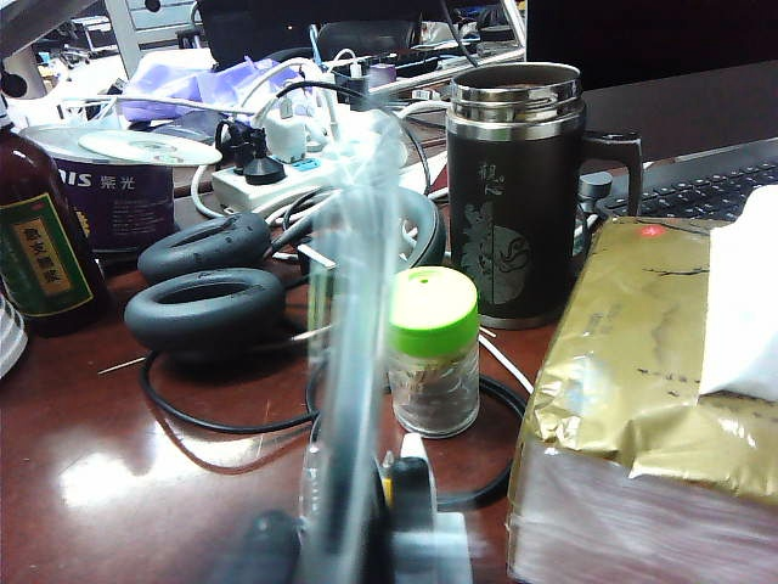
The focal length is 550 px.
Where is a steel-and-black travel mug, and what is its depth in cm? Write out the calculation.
Position in the image: (518, 194)
Opposite edges: (530, 63), (538, 324)
Apparent size = sqrt((538 - 530)**2 + (324 - 63)**2) = 261 px
Physical size ~ 16.2 cm
Distance = focal length * physical size / apparent size = 550 * 16.2 / 261 = 34.1 cm
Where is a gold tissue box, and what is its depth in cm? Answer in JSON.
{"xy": [644, 353], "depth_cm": 19.5}
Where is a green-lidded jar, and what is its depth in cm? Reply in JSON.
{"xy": [435, 353], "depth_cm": 25.4}
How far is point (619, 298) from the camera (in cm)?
22.6
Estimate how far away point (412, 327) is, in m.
0.249
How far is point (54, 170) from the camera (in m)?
0.389
